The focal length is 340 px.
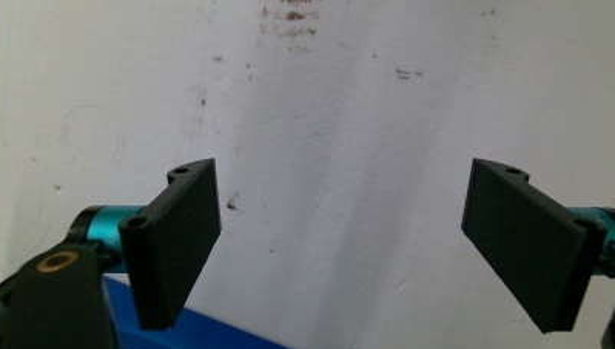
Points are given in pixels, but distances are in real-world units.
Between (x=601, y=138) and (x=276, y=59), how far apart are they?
0.200 m

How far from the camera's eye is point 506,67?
19.4 cm

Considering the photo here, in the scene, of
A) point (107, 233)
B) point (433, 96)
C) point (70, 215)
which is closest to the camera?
point (107, 233)

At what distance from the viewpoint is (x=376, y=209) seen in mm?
217

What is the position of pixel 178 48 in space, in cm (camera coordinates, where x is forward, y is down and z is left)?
(24.2, -9.1, 9.3)

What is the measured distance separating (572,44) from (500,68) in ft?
0.129

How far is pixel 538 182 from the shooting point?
19.4 centimetres

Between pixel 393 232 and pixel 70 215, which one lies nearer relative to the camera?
pixel 393 232

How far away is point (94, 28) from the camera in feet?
0.844

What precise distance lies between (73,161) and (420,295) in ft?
0.922

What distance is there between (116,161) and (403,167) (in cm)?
21.4

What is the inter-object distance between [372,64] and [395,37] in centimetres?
2.1

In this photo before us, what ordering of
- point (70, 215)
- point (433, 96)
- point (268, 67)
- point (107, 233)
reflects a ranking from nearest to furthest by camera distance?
point (107, 233), point (433, 96), point (268, 67), point (70, 215)

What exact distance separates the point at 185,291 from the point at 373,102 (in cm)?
16.7

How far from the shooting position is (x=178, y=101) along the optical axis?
0.245 meters

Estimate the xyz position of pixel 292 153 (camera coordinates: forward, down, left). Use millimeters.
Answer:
(227, -14, 10)

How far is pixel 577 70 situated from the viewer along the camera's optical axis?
18.5cm

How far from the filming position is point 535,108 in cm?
19.2

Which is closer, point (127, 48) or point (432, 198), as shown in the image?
point (432, 198)

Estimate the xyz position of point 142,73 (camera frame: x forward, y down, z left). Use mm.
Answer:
(250, -75, 123)

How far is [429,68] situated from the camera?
203 mm

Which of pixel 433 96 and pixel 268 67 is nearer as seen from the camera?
pixel 433 96

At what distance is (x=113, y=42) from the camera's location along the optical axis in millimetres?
254
